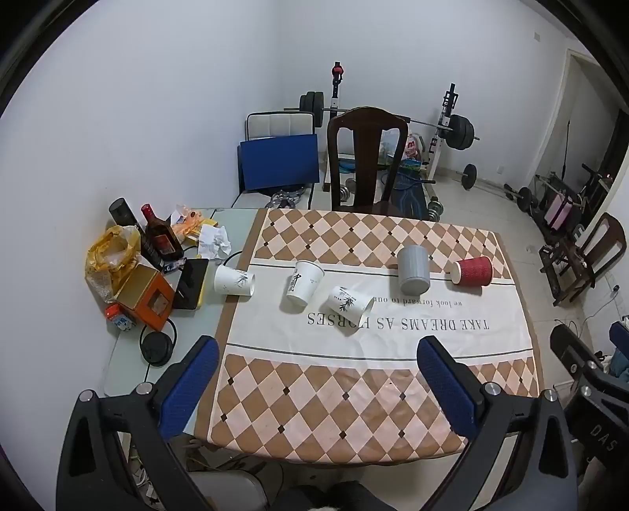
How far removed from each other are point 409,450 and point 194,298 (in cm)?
60.4

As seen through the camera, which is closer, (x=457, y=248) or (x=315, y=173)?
(x=457, y=248)

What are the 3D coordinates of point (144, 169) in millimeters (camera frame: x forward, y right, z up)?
(521, -498, 276)

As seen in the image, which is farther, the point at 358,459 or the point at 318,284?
the point at 318,284

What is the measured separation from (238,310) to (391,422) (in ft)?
1.404

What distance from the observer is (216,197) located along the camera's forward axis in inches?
41.36

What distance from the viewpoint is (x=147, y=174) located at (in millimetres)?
540

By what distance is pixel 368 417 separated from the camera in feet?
1.334

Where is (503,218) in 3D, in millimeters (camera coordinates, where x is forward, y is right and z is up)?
(2036, 2038, 521)

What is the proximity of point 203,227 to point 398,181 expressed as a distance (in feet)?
5.598

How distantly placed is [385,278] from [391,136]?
1.826 meters

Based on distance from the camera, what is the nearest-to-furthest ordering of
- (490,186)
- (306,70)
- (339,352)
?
(339,352), (306,70), (490,186)

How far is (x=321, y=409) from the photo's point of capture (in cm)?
41.8

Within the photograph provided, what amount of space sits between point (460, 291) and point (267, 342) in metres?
0.527

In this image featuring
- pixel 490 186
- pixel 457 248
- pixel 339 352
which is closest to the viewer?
pixel 339 352

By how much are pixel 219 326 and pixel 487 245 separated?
0.881 metres

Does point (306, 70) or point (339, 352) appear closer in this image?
point (339, 352)

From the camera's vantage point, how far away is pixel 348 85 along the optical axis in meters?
1.750

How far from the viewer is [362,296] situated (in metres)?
0.508

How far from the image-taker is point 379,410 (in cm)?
41.5

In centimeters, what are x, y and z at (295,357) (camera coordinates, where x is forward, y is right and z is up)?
(48.6, -4.7, -19.6)

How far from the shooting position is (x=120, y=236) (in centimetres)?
41.7

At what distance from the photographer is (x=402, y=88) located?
5.566 ft
